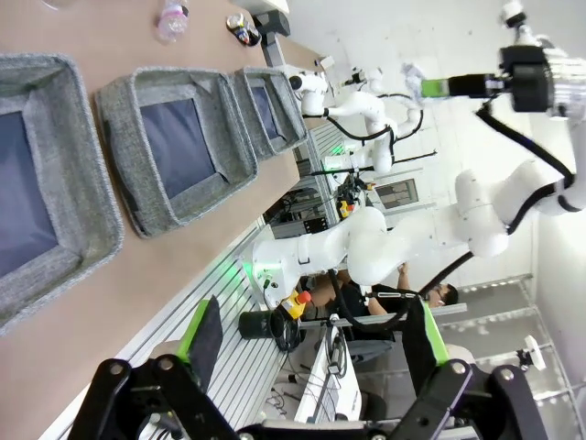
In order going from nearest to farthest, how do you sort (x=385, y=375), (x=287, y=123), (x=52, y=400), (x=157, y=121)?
(x=52, y=400) → (x=157, y=121) → (x=287, y=123) → (x=385, y=375)

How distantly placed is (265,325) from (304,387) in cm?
32.6

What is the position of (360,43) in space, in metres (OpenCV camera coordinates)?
(0.679, -1.955, 3.204)

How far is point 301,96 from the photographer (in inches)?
58.35

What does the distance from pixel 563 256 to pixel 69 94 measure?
3702mm

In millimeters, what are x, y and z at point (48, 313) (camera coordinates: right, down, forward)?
(-270, 97, 279)

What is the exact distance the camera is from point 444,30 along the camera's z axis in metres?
2.87

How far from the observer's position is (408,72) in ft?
1.35

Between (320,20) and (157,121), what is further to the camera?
(320,20)

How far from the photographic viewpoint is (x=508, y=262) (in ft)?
11.99

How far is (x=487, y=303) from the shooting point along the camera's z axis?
3.66 metres

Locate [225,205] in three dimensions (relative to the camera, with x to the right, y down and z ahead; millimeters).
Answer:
(-145, -37, 660)

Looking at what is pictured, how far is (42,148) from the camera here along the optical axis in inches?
11.36

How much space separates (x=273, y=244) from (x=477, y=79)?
75.4cm

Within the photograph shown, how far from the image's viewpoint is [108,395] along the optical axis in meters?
0.07

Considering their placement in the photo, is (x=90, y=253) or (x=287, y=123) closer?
(x=90, y=253)

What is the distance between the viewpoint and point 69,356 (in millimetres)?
290

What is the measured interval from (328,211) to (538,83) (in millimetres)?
1750

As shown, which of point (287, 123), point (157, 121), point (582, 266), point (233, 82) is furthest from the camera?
point (582, 266)

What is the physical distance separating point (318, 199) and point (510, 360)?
2.70 m

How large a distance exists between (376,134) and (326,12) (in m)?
2.41

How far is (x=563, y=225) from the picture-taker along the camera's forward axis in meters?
2.50

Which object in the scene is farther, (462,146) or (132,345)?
(462,146)
